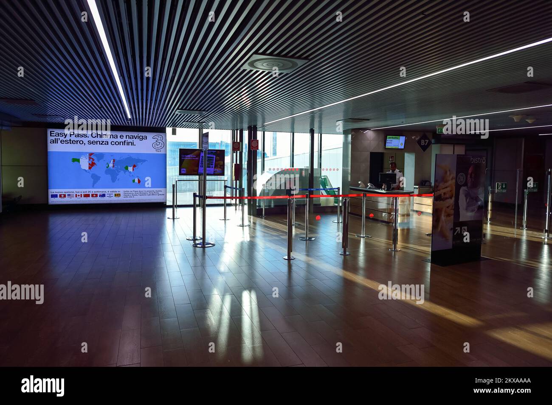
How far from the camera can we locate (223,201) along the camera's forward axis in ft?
50.5

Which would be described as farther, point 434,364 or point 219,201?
point 219,201

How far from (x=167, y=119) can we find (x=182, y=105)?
2935 mm

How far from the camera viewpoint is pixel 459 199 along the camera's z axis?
616 centimetres

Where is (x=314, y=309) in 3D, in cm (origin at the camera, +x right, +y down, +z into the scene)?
(42, 119, 421)

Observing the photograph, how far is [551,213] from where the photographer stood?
1070cm

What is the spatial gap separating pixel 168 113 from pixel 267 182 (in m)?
3.90

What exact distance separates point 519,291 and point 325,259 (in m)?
2.81

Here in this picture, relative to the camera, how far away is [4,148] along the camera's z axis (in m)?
12.6

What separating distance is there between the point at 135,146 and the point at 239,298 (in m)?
11.1

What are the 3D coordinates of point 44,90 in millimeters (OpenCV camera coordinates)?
(-4476, -2179, 7367)

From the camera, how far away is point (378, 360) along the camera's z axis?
3.09 meters

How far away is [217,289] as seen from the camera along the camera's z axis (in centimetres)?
484

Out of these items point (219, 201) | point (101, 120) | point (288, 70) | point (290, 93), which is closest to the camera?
point (288, 70)

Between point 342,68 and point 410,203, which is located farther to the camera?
point 410,203

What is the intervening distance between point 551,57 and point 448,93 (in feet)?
8.27

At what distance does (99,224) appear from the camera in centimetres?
1016

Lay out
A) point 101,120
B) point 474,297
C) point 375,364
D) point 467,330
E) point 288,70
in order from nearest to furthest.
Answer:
point 375,364
point 467,330
point 474,297
point 288,70
point 101,120

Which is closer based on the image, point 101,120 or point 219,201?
point 101,120

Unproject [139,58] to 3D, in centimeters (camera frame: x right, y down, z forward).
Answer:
(-189, -199, 525)

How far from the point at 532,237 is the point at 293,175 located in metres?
7.11

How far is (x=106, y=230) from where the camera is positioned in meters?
9.37

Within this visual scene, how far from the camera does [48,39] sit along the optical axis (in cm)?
452
